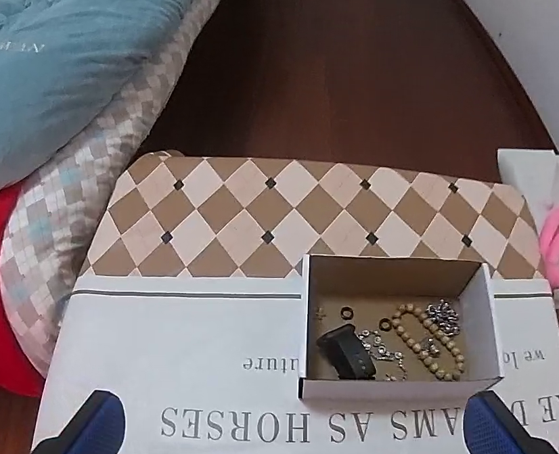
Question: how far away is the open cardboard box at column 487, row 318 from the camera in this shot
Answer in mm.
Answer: 350 millimetres

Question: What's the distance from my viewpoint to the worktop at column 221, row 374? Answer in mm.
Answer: 387 millimetres

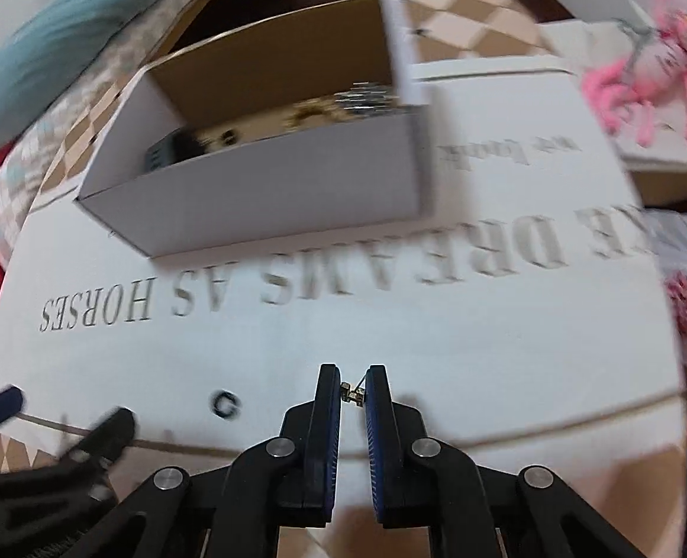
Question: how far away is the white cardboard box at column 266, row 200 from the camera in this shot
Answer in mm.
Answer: 165 millimetres

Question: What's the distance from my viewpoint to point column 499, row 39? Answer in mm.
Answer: 232 millimetres

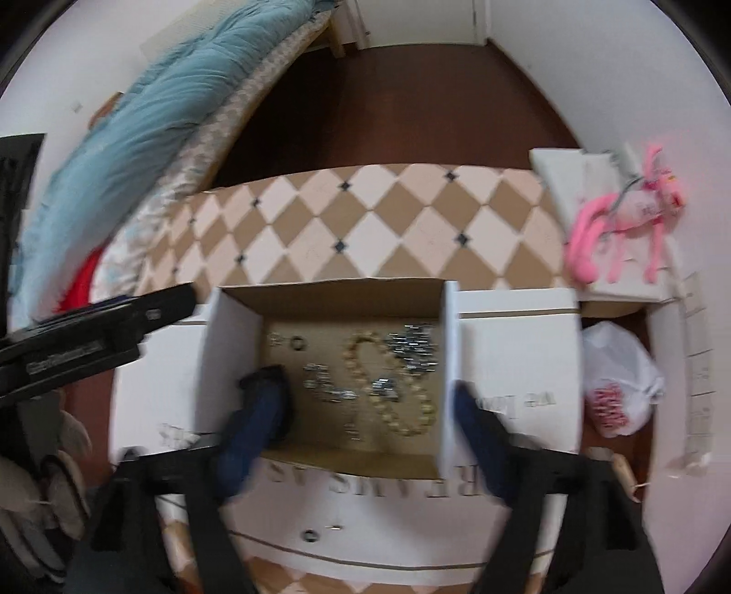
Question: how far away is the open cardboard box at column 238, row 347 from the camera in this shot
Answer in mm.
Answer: 227 millimetres

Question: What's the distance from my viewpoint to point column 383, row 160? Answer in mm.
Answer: 910 millimetres

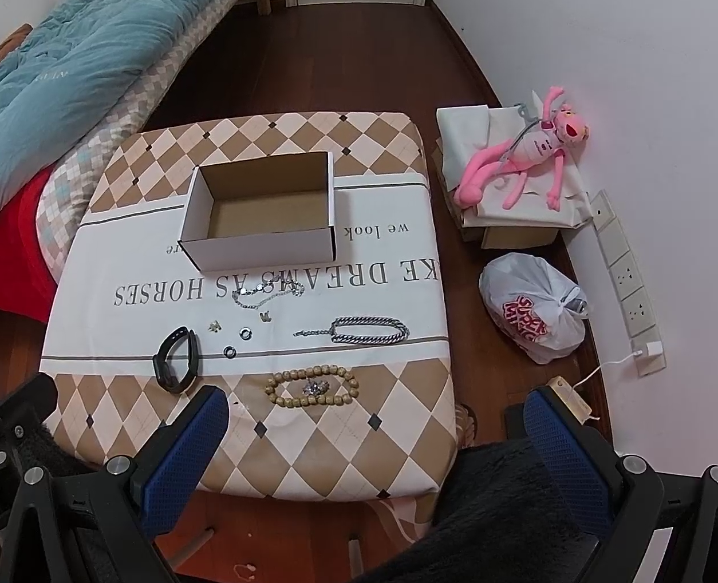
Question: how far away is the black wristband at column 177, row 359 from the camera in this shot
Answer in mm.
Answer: 374 millimetres

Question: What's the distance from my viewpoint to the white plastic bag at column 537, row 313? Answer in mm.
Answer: 676 millimetres

